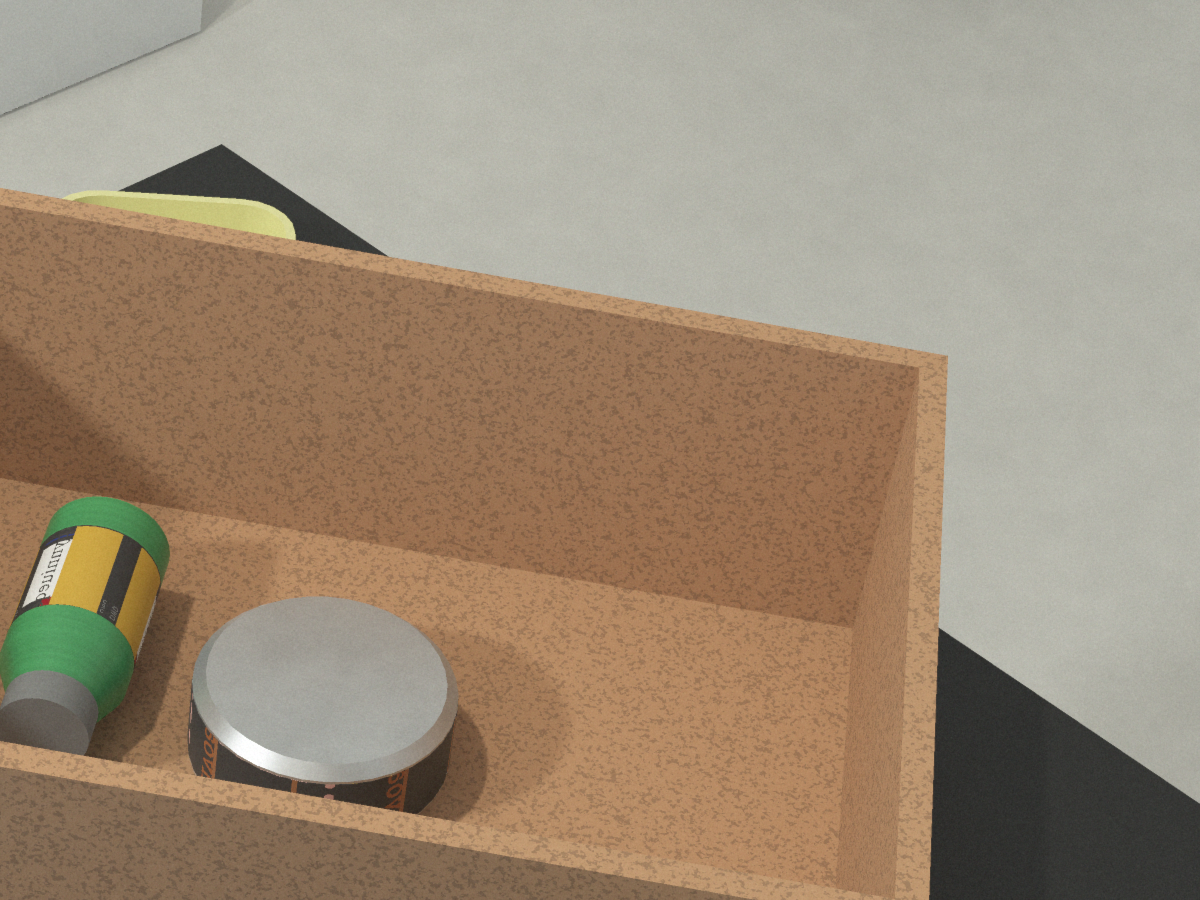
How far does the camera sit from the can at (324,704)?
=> 1.010 m
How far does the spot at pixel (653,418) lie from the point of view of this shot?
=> 1.078 m
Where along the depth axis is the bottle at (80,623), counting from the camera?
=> 1.013 m
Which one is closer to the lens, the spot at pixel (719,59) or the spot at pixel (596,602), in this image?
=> The spot at pixel (596,602)
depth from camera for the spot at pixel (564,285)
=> 2.406 m
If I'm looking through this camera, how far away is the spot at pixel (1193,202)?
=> 2.617 m
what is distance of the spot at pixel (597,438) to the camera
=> 1.086 m
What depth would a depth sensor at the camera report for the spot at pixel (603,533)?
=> 1.112 m
